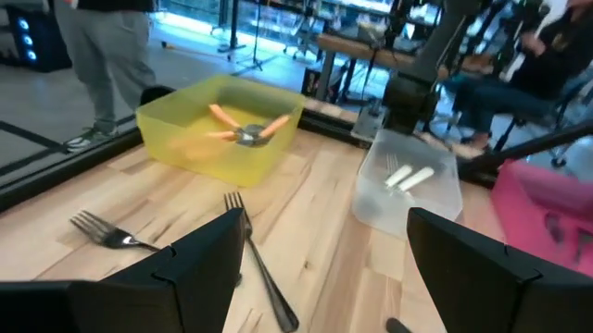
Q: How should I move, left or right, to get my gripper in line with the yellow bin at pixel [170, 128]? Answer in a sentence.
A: The lateral correction needed for the yellow bin is to the left.
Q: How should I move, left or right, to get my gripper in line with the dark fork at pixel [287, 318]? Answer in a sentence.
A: The lateral correction needed for the dark fork at pixel [287, 318] is to the left.
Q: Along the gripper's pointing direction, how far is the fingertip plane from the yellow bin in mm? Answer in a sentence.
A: Along the tool axis, the yellow bin sits beyond the tool tip by 285 mm.
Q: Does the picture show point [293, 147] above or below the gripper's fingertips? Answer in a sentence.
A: Point [293, 147] appears above the gripper's fingertips in the picture.
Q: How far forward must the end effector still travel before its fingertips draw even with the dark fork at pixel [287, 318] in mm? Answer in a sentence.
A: In the pointing direction, the distance still to close between the jaws and the dark fork at pixel [287, 318] is 106 mm.
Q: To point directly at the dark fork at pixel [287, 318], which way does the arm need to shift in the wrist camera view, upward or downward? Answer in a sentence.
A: Going by the hand-eye camera, the hand must shift toward the dark fork at pixel [287, 318] down.
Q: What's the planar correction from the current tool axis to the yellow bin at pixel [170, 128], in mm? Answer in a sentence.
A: To center the yellow bin at pixel [170, 128] on the tool axis, the gripper moves 179 mm left and 26 mm down.
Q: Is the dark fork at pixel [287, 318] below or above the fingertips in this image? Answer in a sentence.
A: In the image, the dark fork at pixel [287, 318] is below the fingertips.
